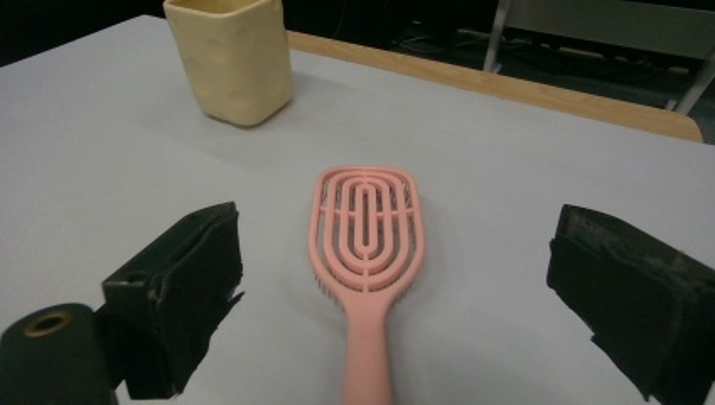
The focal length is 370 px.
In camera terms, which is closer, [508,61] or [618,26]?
[618,26]

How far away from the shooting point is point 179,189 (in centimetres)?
31.0

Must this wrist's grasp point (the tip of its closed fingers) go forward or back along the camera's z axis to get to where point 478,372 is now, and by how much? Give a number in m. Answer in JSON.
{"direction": "forward", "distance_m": 0.091}

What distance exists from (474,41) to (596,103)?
171.7 centimetres

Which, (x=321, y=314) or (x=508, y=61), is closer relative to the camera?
(x=321, y=314)

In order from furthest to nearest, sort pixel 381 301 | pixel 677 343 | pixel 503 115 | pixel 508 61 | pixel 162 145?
pixel 508 61 → pixel 503 115 → pixel 162 145 → pixel 381 301 → pixel 677 343

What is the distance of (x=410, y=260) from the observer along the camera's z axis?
234 millimetres

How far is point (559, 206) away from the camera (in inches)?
11.41

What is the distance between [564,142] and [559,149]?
0.013 meters

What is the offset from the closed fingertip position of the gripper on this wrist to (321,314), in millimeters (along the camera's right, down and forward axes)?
(-31, 64, 117)

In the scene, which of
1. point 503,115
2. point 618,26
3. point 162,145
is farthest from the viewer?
point 618,26

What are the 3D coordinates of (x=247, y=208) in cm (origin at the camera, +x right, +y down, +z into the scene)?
(-8.8, 0.5, 29.3)

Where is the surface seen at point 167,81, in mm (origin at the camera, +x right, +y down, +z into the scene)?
(-231, -147, 446)

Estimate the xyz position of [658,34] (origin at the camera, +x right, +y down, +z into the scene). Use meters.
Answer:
(1.088, -0.604, 1.315)

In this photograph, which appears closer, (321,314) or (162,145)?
(321,314)

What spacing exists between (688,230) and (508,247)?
138 millimetres

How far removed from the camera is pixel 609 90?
1595 mm

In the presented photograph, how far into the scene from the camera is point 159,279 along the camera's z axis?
6.2 cm

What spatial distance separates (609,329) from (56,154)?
44.0cm

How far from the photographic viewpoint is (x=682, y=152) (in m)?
0.333

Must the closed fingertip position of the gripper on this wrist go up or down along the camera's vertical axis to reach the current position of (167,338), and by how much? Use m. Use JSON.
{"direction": "down", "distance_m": 0.017}

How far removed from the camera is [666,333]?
0.062 metres

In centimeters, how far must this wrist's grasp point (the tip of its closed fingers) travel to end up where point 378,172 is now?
16.8

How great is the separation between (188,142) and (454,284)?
0.280 m

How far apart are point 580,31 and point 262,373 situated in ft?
5.641

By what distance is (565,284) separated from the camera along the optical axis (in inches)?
3.38

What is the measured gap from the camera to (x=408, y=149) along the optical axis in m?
0.344
